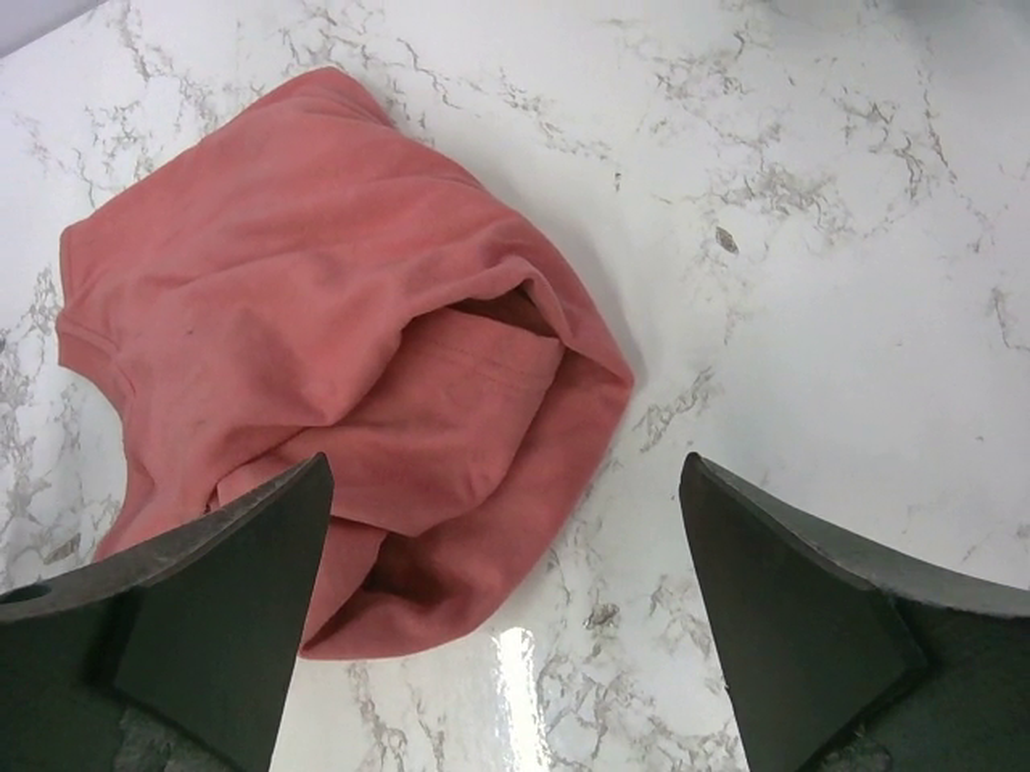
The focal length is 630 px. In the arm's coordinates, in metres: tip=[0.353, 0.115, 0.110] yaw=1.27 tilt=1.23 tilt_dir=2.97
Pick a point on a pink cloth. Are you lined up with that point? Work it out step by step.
Pink cloth: at (309, 288)
Where the gripper would land if it went straight down: (597, 524)
Gap right in the picture: about -0.096 m
Gap up in the picture: about 0.089 m
Picture right, in the arm's axes = (cos(yaw), sin(yaw)) = (cos(1.27), sin(1.27)) = (0.296, 0.955)
Picture up, in the arm's axes = (-sin(yaw), cos(yaw)) = (-0.955, 0.296)
Move = gap right * picture right + gap up * picture up = -0.096 * (0.296, 0.955) + 0.089 * (-0.955, 0.296) = (-0.113, -0.065) m
New position = tip + move = (0.353, 0.115) + (-0.113, -0.065) = (0.240, 0.050) m
Length of the move = sqrt((-0.113)^2 + (-0.065)^2) = 0.130 m
Lined up (within 0.02 m)? 0.130 >= 0.02, so no
